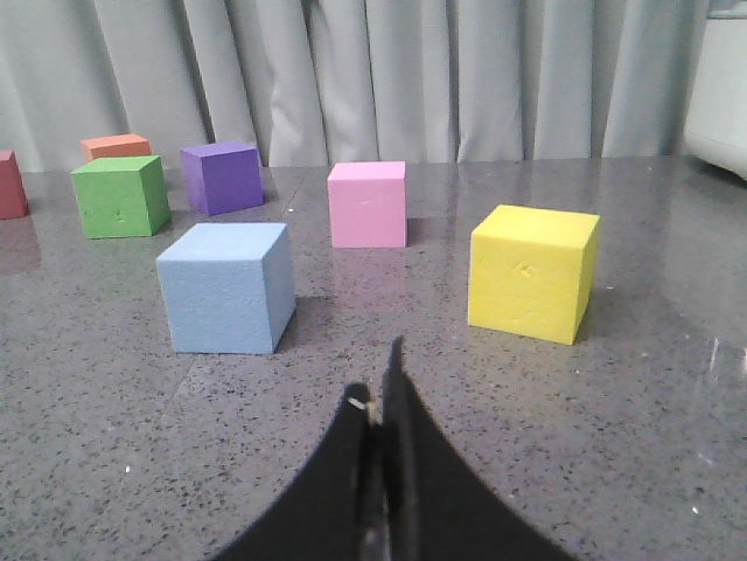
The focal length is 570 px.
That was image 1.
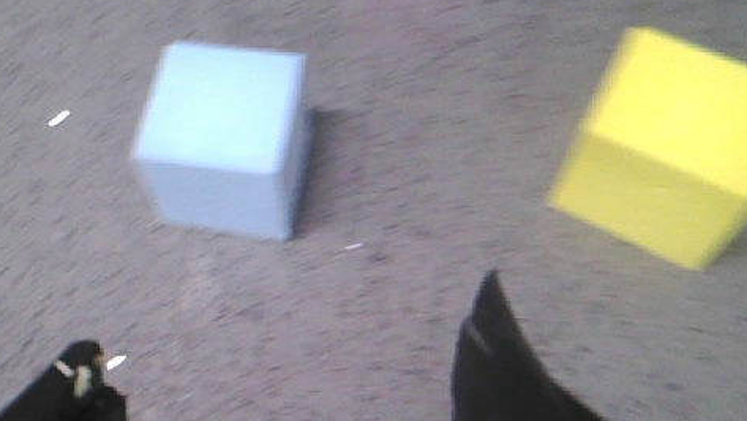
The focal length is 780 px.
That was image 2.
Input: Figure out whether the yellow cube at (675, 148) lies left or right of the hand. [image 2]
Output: right
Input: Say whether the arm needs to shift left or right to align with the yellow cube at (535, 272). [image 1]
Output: right
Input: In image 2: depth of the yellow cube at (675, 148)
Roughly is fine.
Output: 288 millimetres
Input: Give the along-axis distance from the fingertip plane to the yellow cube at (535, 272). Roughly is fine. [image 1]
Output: 200 millimetres
